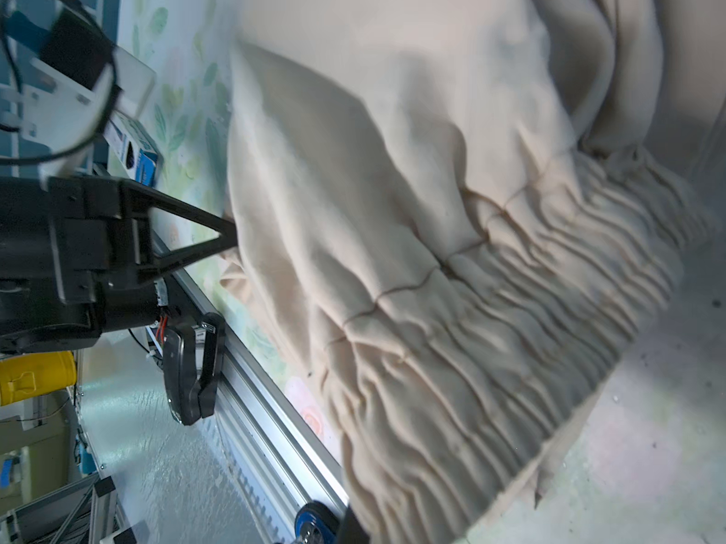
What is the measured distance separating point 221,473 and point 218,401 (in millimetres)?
83

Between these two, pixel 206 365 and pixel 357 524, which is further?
pixel 206 365

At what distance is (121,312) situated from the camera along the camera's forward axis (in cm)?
35.4

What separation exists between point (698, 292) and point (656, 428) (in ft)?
0.182

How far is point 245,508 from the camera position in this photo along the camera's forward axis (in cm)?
33.3

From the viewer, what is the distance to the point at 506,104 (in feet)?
0.319

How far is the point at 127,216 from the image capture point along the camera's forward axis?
182mm

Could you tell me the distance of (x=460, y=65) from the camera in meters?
0.104

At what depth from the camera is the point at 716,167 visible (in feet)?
0.348

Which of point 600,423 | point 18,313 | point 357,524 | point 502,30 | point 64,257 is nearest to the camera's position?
point 357,524

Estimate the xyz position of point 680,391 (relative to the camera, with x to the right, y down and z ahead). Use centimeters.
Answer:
(12.9, 4.5, 11.6)

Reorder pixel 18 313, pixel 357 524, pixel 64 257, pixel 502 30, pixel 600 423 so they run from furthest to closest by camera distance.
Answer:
1. pixel 18 313
2. pixel 64 257
3. pixel 600 423
4. pixel 502 30
5. pixel 357 524

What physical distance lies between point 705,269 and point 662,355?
35 millimetres

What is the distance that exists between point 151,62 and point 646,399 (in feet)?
1.796

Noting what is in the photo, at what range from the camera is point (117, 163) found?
49.0 cm

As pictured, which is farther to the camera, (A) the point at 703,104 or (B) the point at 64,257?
(B) the point at 64,257

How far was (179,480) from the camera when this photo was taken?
1.429 ft

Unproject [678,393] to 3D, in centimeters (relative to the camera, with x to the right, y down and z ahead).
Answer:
(12.9, 4.6, 11.7)

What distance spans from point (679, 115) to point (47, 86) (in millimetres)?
285

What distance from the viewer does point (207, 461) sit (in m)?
0.377

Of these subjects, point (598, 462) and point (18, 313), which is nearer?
point (598, 462)

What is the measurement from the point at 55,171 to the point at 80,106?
1.37 inches

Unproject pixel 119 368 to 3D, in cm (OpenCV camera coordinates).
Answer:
(-41.9, 15.8, 56.0)
